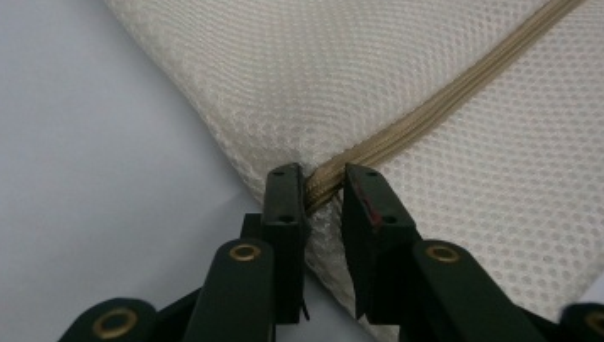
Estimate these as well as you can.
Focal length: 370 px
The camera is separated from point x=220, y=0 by 145 millimetres.
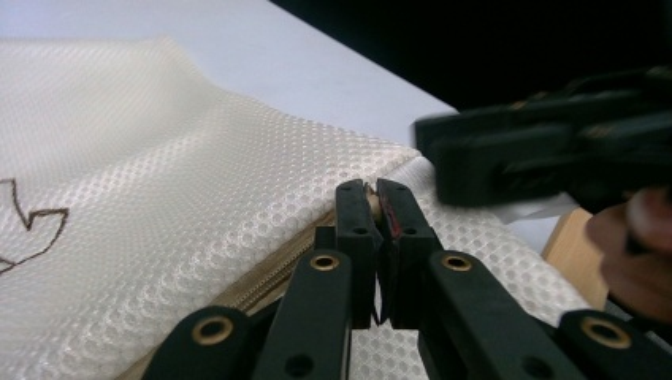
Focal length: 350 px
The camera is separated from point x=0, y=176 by 178 millimetres.
